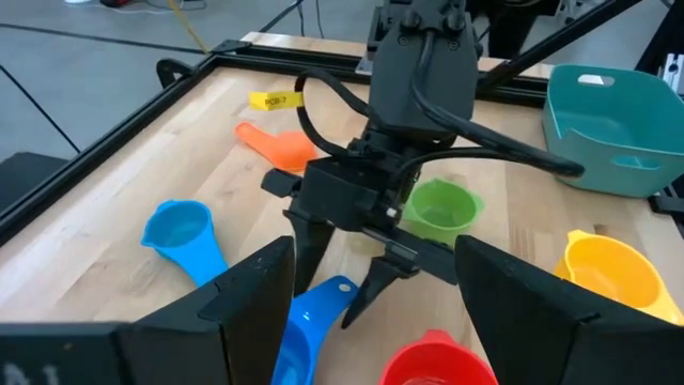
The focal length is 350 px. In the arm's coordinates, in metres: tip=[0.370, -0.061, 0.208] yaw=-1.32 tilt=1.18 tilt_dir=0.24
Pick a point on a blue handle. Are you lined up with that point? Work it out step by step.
Blue handle: at (312, 322)
Where the gripper would land if lowered vertically: below the picture
Offset right in the picture ≈ -0.032 m
Offset up in the picture ≈ 0.061 m
Picture right, in the arm's axes = (cos(yaw), sin(yaw)) = (cos(-1.32), sin(-1.32)) = (0.248, -0.969)
Picture up, in the arm's axes = (-sin(yaw), cos(yaw)) = (0.969, 0.248)
Move = offset right × picture right + offset up × picture up = -0.032 × (0.248, -0.969) + 0.061 × (0.969, 0.248) = (0.051, 0.046) m
Target = tip + move = (0.370, -0.061) + (0.051, 0.046) = (0.421, -0.015) m
Distance to move = √(0.051² + 0.046²) = 0.069 m
Lined up (within 0.02 m)? 0.069 ≥ 0.02, so no
